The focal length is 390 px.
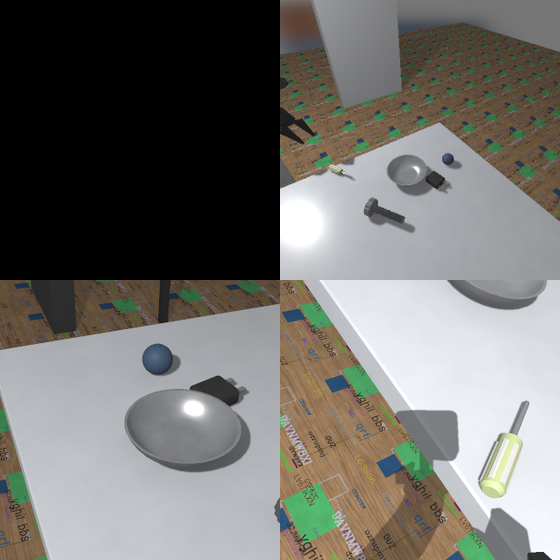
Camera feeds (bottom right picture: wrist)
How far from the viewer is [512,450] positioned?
27.6cm

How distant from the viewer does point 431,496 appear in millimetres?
1280

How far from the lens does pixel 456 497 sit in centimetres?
29.3

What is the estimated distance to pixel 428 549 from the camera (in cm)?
118.4

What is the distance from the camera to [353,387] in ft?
4.739

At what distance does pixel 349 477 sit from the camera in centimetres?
125.1
